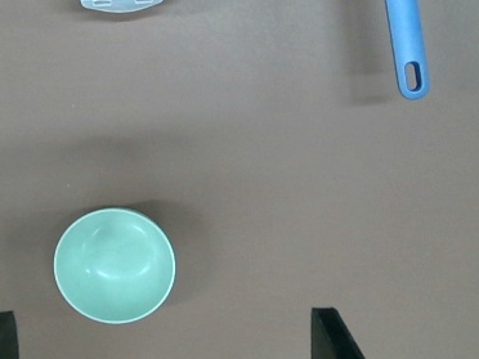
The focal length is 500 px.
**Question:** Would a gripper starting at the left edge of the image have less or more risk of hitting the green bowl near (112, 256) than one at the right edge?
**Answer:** more

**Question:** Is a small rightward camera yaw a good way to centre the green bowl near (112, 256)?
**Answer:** no

